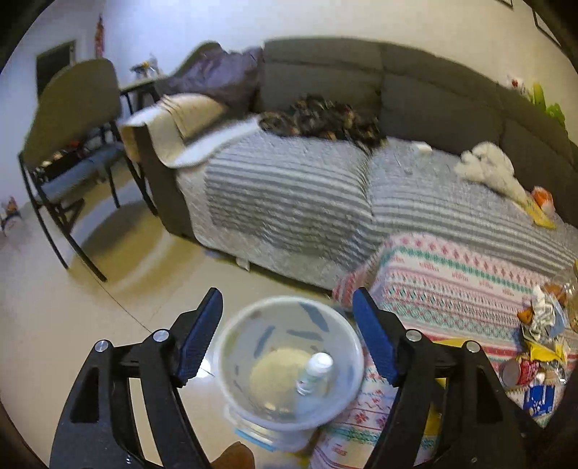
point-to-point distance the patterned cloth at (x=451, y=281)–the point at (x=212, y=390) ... 59.0 centimeters
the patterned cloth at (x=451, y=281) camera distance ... 30.5 centimeters
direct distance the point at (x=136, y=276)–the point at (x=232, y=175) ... 57.0 centimeters
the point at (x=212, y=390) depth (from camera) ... 44.4 centimeters
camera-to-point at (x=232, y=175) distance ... 51.8 centimeters
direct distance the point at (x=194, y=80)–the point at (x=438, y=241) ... 94.8 centimeters
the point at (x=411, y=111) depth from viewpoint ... 66.5 centimeters
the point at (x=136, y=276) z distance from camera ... 70.2 centimeters
